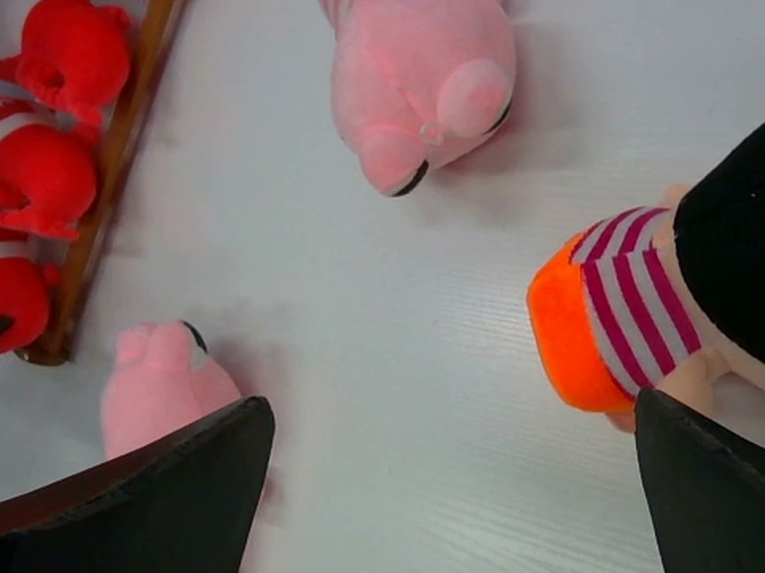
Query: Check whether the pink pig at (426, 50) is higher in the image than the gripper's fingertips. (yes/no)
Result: Yes.
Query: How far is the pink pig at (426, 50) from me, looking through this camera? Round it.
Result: The pink pig at (426, 50) appears at a camera distance of 12 inches.
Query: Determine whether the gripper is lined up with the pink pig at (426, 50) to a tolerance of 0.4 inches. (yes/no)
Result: No.
